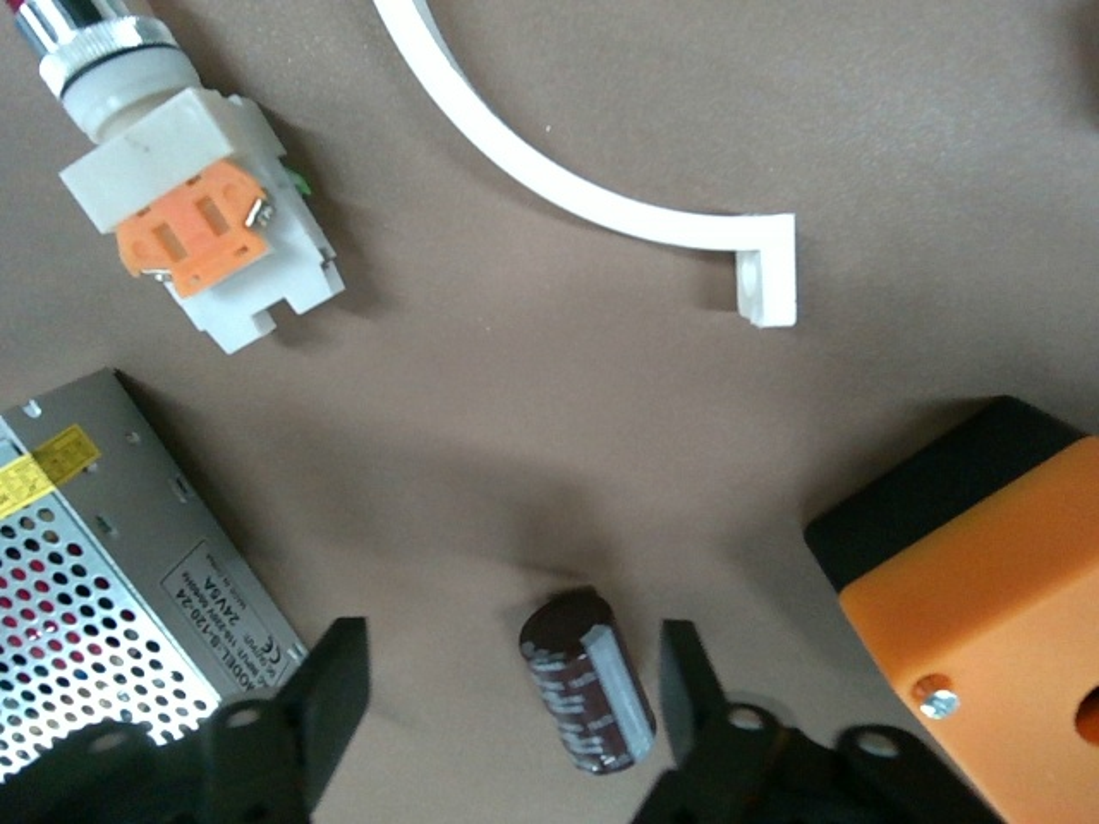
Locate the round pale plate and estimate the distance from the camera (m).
I can't answer that: there isn't a round pale plate in the photo.
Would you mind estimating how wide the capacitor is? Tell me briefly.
Somewhere near 0.026 metres.
